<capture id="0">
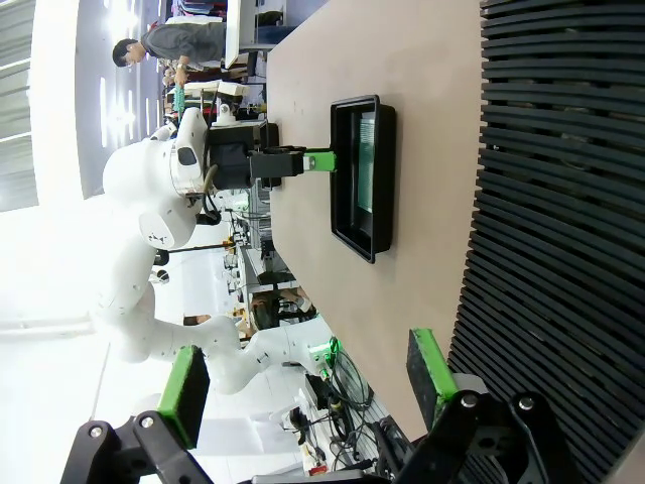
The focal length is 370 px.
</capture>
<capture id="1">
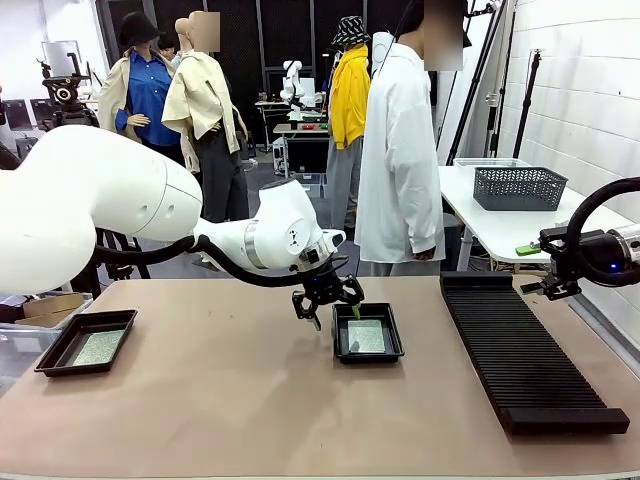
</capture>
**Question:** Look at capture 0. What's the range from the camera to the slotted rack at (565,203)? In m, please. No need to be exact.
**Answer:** 0.18 m

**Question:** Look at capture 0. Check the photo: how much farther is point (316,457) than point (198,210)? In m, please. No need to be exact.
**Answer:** 0.73 m

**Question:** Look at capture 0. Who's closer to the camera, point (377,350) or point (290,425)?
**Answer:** point (377,350)

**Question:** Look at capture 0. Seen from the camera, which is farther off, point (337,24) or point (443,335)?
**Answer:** point (337,24)

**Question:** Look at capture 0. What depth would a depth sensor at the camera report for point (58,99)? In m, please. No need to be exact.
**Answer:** 3.01 m

